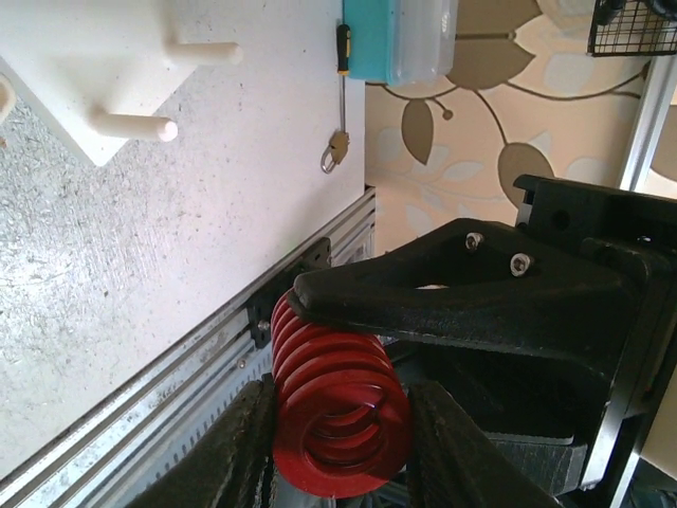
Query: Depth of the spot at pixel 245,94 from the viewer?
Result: about 40.5 cm
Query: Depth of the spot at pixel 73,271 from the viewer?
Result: about 27.4 cm
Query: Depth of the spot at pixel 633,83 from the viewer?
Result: about 56.3 cm
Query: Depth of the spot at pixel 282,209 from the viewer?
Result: about 50.6 cm
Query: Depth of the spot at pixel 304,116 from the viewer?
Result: about 51.3 cm
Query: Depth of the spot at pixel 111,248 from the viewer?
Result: about 29.7 cm
